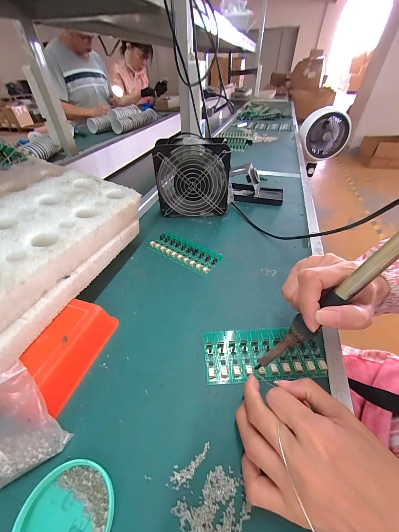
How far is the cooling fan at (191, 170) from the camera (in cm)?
46.3
